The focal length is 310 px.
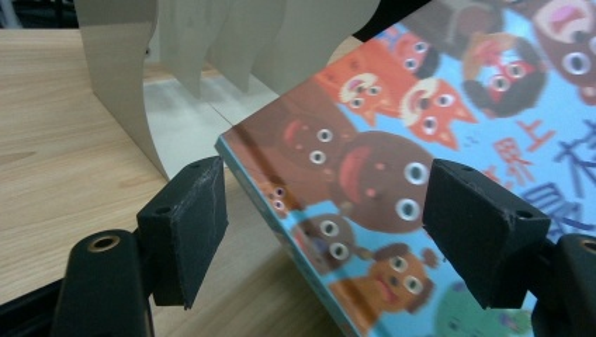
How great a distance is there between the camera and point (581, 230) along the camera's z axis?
131 millimetres

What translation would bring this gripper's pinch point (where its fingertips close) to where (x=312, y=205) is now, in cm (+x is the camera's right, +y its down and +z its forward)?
(-0.4, 0.7, 0.9)

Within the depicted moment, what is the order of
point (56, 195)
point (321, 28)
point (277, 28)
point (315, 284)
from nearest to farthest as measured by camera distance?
point (315, 284) < point (56, 195) < point (277, 28) < point (321, 28)

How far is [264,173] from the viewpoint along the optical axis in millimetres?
123

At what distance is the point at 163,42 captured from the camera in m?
0.284

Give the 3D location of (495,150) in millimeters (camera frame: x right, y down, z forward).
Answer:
(87, -8, 133)

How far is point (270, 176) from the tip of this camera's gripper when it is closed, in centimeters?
2.3

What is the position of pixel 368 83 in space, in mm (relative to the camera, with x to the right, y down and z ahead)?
(31, -37, 133)

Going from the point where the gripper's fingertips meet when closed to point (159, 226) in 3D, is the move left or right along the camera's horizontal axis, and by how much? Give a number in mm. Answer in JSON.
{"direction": "left", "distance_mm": 39}

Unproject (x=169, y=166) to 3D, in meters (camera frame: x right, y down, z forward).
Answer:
(-0.099, -0.002, 0.233)

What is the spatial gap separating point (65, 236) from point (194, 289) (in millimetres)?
146

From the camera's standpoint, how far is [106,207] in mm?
195

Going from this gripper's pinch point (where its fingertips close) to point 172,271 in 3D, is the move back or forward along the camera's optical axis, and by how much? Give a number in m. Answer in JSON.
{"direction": "back", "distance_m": 0.045}

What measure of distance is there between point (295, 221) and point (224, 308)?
3.34 inches

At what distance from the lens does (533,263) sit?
6.7 centimetres

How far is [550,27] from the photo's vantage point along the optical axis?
0.482ft

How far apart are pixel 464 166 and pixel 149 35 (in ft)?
0.509

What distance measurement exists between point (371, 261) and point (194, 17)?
0.224m

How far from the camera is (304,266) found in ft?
0.395

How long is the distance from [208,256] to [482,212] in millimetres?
72

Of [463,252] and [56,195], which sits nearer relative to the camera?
[463,252]

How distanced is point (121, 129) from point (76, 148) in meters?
0.036

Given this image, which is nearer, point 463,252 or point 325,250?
point 463,252

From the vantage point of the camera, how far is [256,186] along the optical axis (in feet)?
0.398

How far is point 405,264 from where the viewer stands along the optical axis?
0.120m

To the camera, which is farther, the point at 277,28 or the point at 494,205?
the point at 277,28

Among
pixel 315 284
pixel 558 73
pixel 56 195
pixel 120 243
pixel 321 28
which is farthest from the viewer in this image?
pixel 321 28
